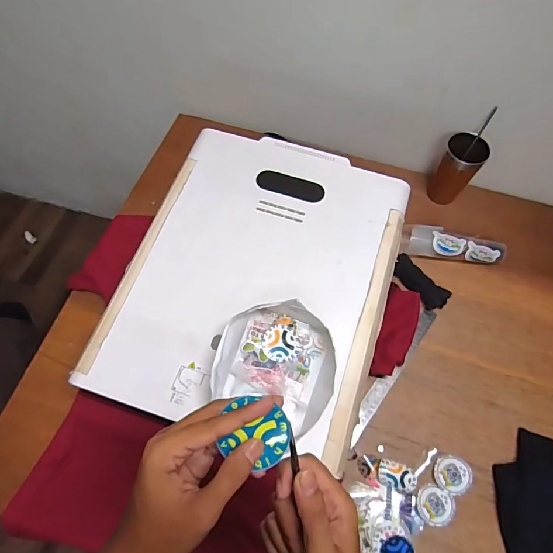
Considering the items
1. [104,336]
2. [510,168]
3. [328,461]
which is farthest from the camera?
[510,168]

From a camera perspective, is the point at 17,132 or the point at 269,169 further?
the point at 17,132

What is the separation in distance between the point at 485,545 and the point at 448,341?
329 mm

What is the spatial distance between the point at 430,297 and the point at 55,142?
70.66 inches

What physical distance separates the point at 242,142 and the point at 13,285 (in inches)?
54.45

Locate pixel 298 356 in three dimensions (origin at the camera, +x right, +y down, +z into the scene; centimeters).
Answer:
(3.1, 11.4, 58.1)

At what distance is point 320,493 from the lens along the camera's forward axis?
31.8 cm

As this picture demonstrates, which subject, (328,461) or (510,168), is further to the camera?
(510,168)

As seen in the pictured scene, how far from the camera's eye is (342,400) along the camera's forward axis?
567 millimetres

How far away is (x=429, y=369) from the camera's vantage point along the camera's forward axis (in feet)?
2.458

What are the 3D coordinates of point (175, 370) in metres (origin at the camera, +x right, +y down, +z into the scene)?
(-0.145, 0.135, 0.581)

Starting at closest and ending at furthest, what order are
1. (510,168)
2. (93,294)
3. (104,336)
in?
1. (104,336)
2. (93,294)
3. (510,168)

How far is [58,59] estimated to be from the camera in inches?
65.80

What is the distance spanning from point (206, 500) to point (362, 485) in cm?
45.9

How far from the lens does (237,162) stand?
0.733 meters

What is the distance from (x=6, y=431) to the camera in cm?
68.0

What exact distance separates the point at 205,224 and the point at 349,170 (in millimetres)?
275

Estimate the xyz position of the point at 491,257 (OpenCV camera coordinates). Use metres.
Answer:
(0.436, -0.038, 0.821)

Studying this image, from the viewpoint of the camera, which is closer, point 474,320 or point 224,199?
point 224,199

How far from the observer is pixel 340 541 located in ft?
1.047

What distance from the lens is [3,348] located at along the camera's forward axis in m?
1.006

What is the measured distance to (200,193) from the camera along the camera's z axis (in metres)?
0.703

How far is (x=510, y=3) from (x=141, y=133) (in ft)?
4.999
